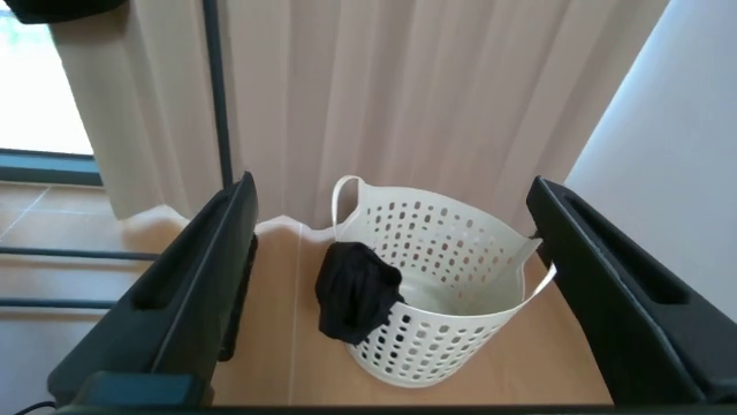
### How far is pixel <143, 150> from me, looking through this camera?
1053 mm

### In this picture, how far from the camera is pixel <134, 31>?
831 mm

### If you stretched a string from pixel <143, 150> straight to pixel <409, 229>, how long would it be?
784 mm

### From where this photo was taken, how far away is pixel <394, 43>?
889 mm

